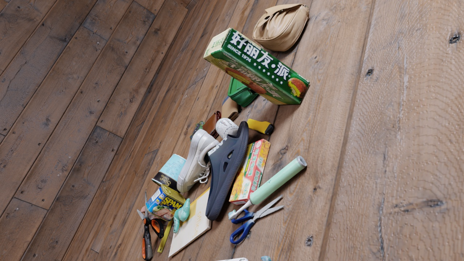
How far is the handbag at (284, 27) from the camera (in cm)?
102.3
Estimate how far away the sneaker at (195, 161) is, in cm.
103.9
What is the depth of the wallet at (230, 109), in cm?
111.5
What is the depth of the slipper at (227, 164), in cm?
84.8
